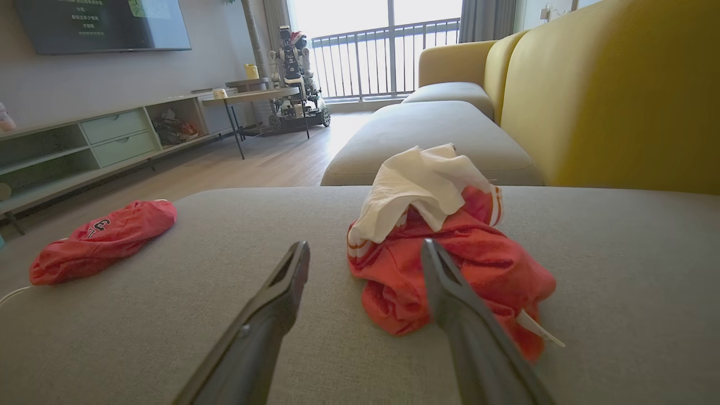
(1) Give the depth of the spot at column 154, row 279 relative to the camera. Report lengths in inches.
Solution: Approx. 13.0 in
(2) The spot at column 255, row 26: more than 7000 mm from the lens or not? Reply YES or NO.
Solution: NO
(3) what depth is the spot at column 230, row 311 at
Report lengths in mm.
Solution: Approx. 272 mm
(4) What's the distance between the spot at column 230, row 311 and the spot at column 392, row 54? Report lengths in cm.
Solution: Approx. 404.1 cm
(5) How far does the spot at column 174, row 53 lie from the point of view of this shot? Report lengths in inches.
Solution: Approx. 97.0 in
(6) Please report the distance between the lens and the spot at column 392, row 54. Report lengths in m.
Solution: Approx. 3.554 m
